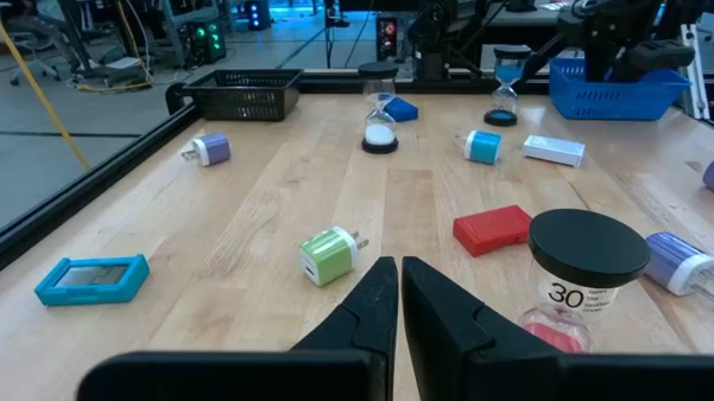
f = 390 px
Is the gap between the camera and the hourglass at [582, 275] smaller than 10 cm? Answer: nope
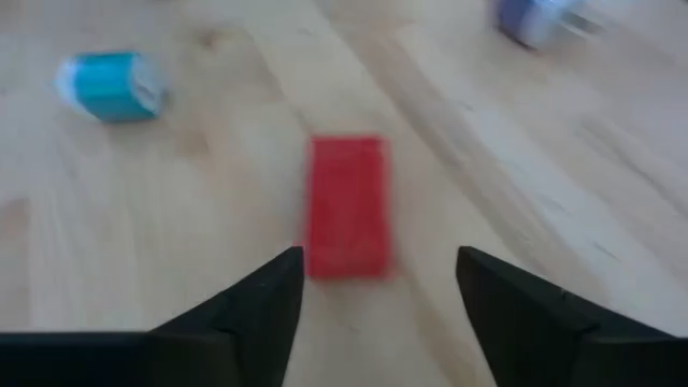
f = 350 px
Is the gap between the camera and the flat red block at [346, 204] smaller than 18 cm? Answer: yep
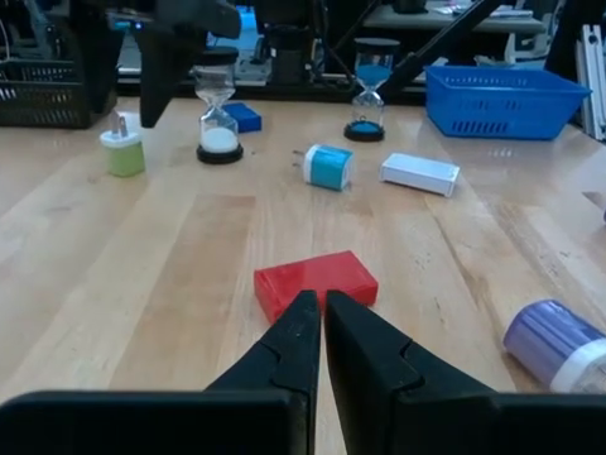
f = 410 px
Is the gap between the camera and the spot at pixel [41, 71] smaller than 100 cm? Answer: yep
